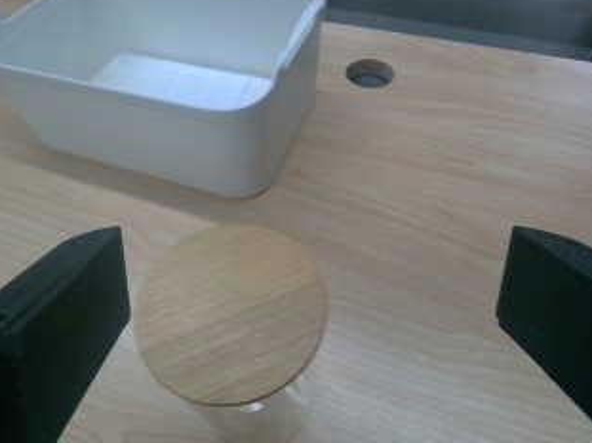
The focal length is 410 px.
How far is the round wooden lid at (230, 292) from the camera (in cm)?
15.0
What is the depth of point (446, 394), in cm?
24.1
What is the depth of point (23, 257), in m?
0.314
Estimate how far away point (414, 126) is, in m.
0.375
